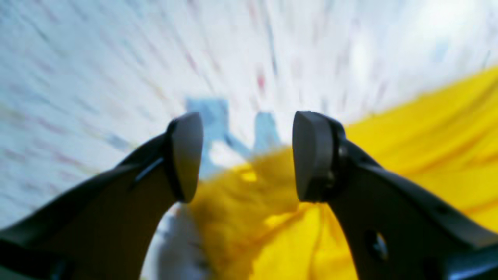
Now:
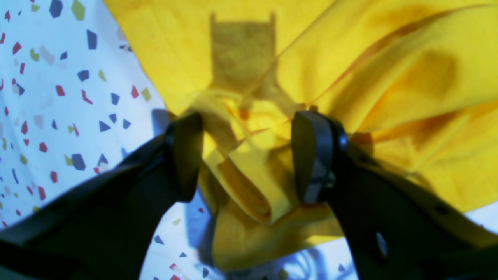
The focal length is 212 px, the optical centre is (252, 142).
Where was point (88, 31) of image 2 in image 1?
hidden
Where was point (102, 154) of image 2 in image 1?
hidden
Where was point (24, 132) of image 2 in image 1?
hidden
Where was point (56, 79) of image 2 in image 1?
hidden
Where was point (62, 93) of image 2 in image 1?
hidden
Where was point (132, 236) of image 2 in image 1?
on the gripper
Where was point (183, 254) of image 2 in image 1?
out of view
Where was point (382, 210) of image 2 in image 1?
on the gripper
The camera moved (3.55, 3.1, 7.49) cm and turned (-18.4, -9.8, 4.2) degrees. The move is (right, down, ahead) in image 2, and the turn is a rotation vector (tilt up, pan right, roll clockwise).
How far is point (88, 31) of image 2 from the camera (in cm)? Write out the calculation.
Same point in image 1: hidden, so can't triangulate
Estimated depth ≈ 13.7 cm
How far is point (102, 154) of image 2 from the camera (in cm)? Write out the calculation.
Same point in image 1: hidden, so can't triangulate
Estimated depth ≈ 15.9 cm
